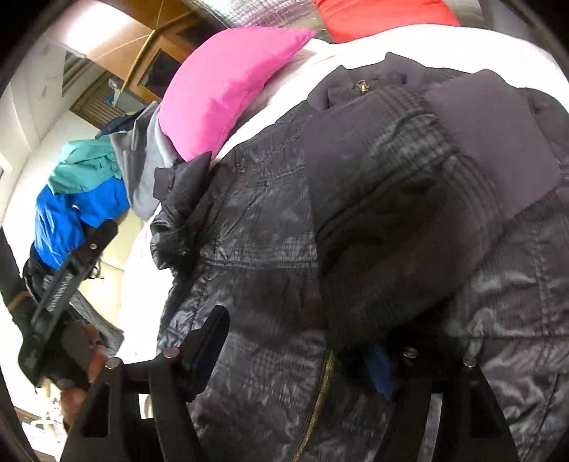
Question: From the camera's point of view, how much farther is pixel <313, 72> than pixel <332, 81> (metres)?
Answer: 0.090

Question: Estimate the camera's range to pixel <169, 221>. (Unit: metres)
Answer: 0.268

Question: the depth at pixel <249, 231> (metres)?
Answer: 0.227

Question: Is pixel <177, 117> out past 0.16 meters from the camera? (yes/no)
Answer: yes

